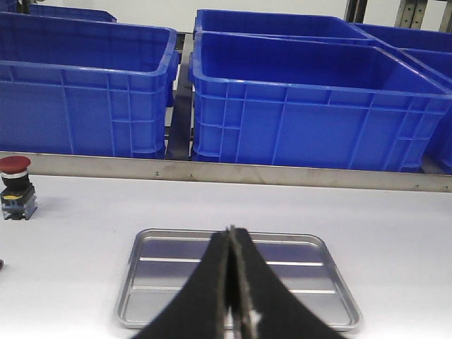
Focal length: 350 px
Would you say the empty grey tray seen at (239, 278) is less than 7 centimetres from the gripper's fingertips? Yes
